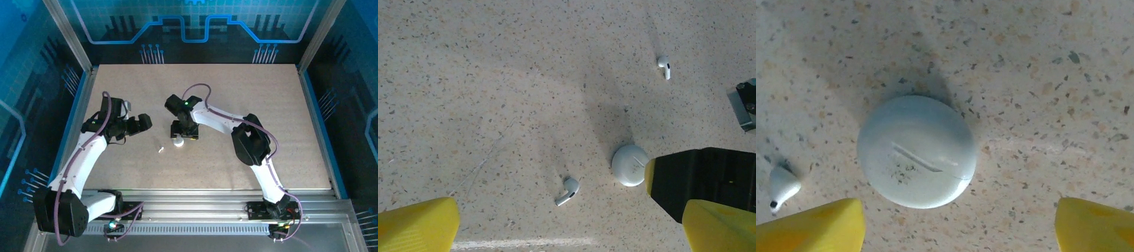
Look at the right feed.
Before the grasp: does the charging case at column 917, row 151 fit within a 3 cm grip aperture? Yes or no?
No
